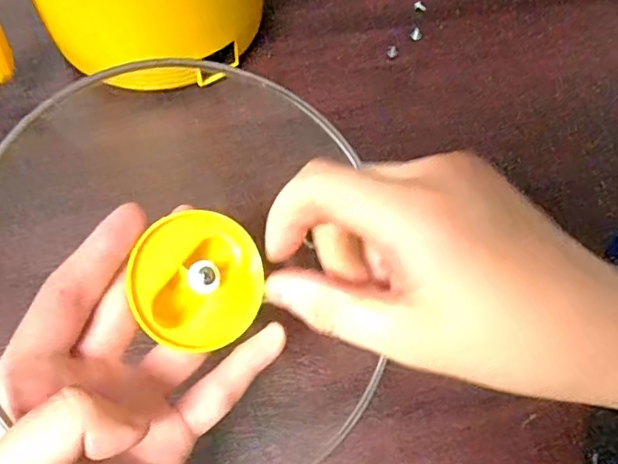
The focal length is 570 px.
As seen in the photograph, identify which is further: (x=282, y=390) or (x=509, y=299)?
(x=282, y=390)

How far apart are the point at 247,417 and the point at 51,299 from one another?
5.60 inches

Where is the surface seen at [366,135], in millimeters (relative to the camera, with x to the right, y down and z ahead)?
(44, -73, 429)

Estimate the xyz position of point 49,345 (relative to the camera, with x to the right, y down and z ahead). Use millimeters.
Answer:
(-88, 38, 192)

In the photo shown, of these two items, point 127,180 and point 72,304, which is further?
point 127,180

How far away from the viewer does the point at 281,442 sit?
29.5 cm

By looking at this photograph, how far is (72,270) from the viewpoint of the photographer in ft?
0.665

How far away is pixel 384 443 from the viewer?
11.85 inches

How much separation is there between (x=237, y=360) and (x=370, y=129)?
10.14 inches

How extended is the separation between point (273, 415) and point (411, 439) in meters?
0.075

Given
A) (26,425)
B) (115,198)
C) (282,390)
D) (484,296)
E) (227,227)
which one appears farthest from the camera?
(115,198)

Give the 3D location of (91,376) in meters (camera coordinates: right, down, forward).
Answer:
(-0.078, 0.051, 0.202)

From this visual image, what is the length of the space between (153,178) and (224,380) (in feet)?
0.772

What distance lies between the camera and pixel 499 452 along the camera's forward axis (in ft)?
0.963

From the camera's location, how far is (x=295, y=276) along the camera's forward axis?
0.667ft

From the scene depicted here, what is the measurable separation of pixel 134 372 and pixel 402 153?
0.279 m

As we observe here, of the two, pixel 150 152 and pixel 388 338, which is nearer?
pixel 388 338

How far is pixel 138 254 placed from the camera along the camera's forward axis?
0.214m

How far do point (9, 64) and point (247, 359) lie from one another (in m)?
0.271

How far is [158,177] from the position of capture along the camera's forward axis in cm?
41.8

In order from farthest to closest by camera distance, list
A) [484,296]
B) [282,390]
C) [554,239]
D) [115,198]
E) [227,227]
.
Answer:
1. [115,198]
2. [282,390]
3. [227,227]
4. [554,239]
5. [484,296]

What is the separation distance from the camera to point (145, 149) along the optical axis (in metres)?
0.411

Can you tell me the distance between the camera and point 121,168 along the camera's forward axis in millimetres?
407
